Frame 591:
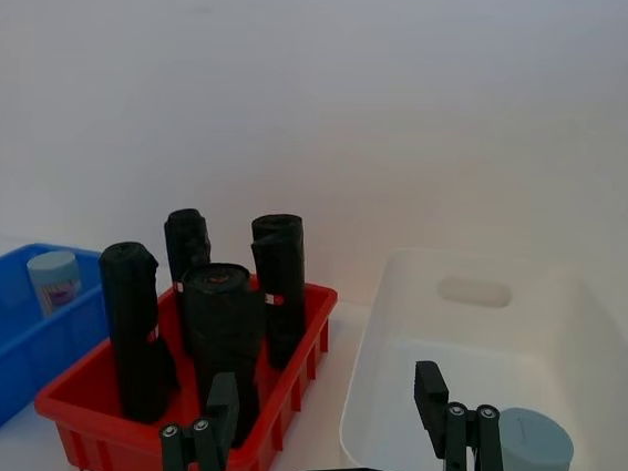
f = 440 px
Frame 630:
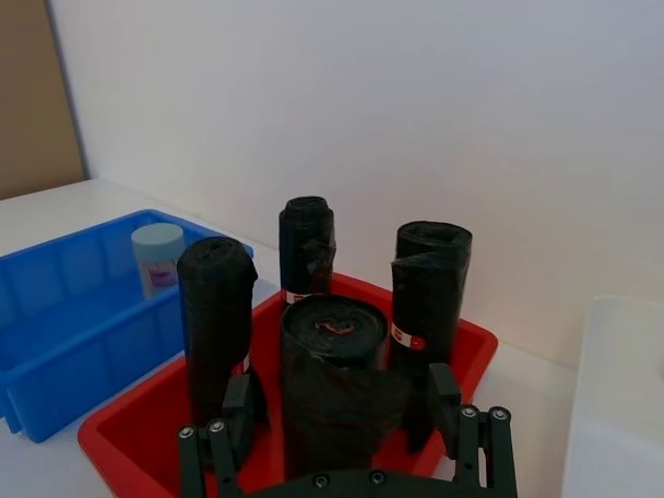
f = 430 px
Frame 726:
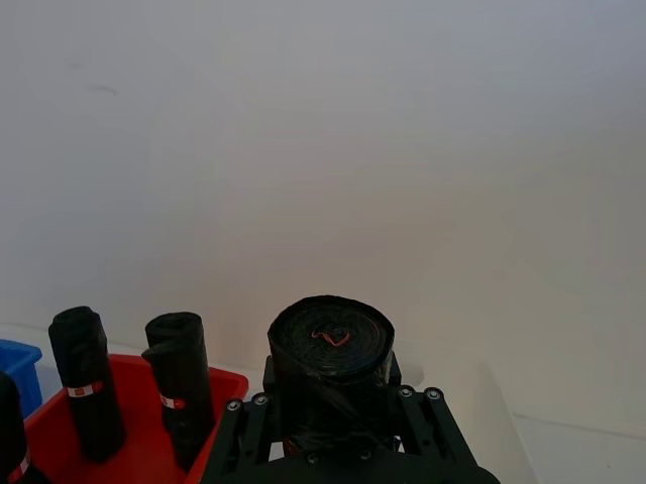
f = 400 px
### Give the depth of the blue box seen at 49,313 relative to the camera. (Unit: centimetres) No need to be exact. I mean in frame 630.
43

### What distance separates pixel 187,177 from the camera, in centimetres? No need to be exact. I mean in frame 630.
65

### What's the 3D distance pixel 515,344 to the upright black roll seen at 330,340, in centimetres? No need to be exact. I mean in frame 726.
39

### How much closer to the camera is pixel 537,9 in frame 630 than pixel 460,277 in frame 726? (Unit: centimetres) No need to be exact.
11

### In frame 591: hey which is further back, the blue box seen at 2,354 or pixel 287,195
pixel 287,195

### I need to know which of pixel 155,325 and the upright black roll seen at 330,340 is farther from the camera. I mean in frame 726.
pixel 155,325

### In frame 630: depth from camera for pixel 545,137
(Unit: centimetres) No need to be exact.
35

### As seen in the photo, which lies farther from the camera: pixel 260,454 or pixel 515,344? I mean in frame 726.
pixel 515,344

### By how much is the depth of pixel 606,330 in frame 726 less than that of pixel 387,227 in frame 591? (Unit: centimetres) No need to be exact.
12

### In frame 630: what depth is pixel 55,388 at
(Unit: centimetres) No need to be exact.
30

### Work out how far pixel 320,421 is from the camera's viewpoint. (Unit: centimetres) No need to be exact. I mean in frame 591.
40

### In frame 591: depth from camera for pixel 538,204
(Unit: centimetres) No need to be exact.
46

